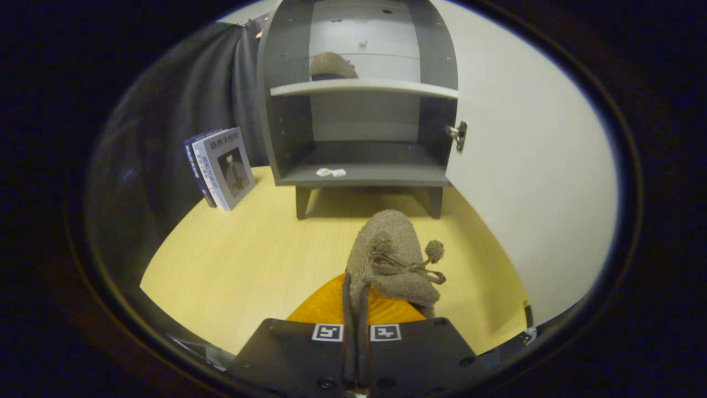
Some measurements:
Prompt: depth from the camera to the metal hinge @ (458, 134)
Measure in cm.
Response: 26.9

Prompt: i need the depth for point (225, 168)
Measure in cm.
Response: 39.2

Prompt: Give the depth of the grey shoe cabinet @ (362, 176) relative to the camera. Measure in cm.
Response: 33.7

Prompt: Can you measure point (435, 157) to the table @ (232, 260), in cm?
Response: 56.6

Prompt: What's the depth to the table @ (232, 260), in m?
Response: 0.301

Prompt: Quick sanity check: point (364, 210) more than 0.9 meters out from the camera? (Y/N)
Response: N

